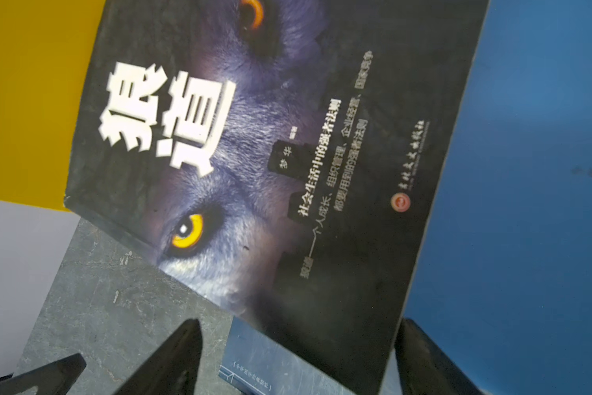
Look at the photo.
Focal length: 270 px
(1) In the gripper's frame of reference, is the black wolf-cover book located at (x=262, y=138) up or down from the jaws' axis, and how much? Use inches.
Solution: up: 2.1 inches
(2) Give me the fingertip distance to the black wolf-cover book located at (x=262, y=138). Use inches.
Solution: 2.8 inches
